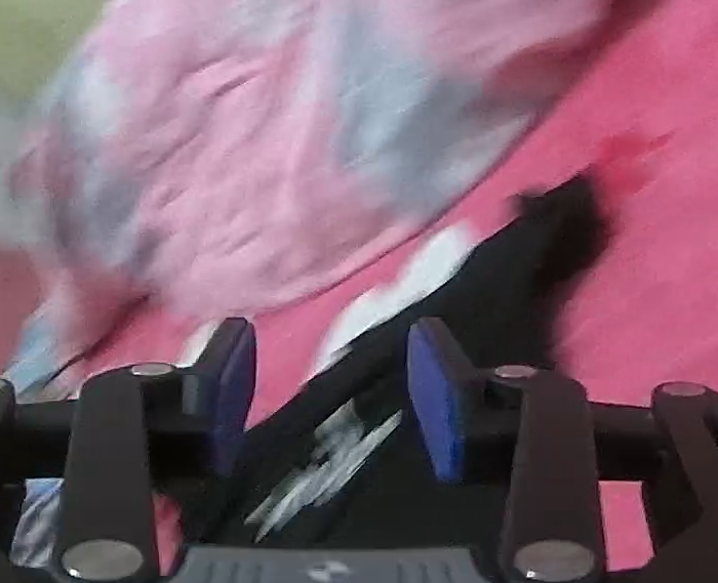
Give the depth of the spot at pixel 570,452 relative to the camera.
81 millimeters
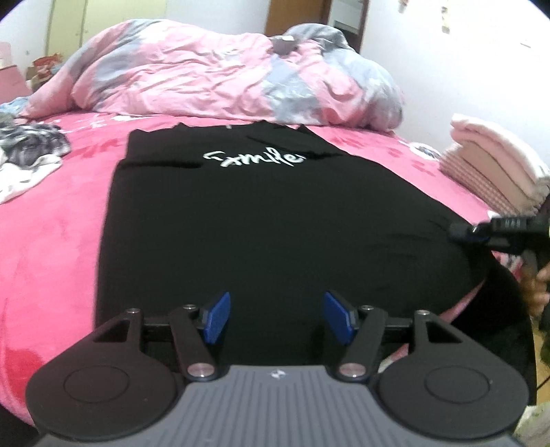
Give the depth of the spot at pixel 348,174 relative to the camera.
398 millimeters
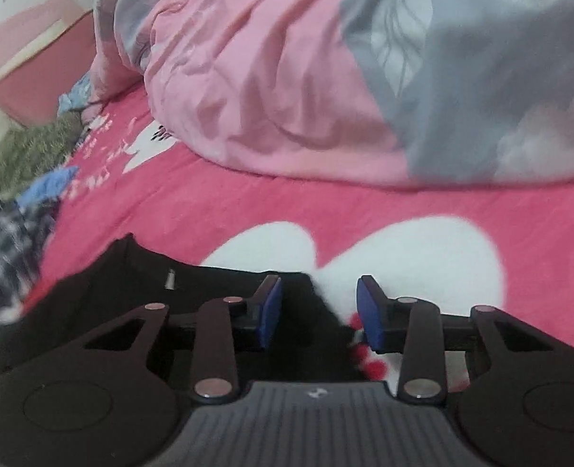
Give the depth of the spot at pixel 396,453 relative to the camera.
44 millimeters
